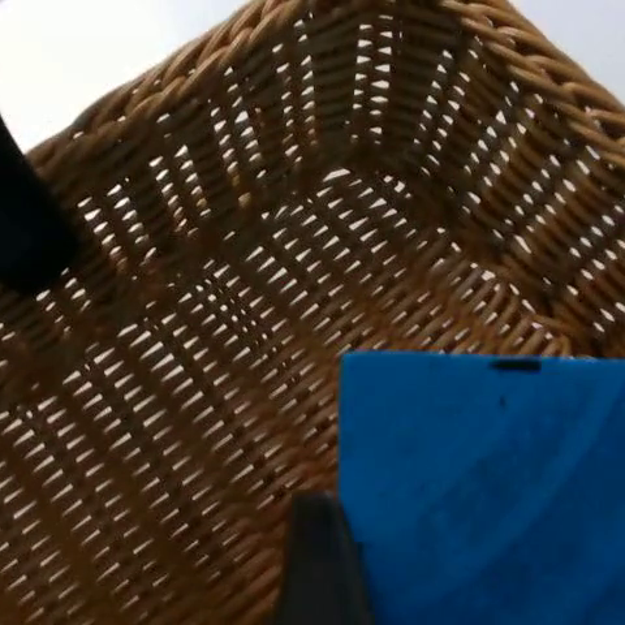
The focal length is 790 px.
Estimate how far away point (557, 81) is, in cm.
22.9
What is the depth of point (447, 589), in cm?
11.5
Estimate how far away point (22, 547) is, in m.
0.268
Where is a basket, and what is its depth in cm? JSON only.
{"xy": [336, 176], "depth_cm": 30.7}
